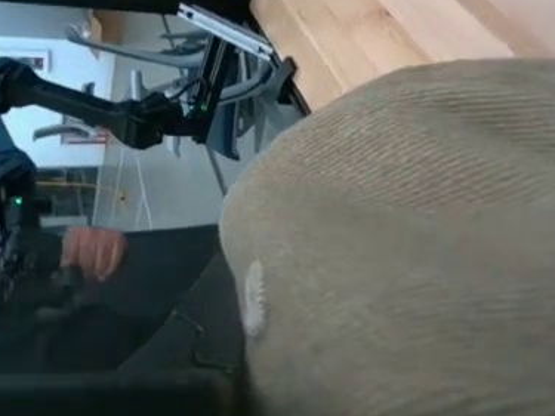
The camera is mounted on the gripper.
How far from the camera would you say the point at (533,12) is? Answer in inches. ~13.8 inches.
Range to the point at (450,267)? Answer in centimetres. ~7.0 centimetres.
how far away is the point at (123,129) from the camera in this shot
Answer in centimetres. ~80.7 centimetres.
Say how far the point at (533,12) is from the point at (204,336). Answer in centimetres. ~36.9 centimetres.
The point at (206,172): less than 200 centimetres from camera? Nope.
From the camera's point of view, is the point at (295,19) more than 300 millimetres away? Yep.
